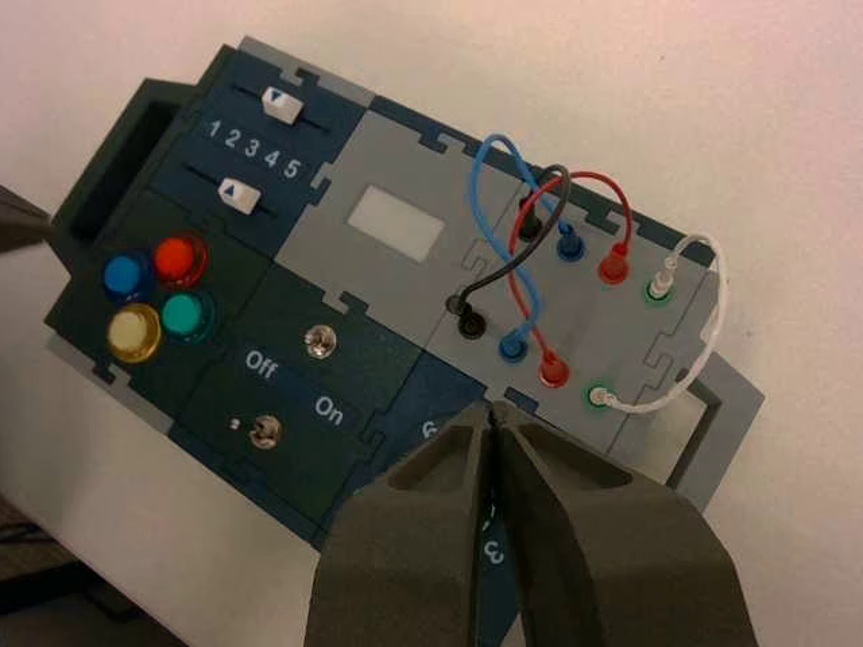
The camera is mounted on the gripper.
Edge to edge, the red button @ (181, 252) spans 0.029 m.
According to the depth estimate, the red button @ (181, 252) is 0.312 m from the camera.
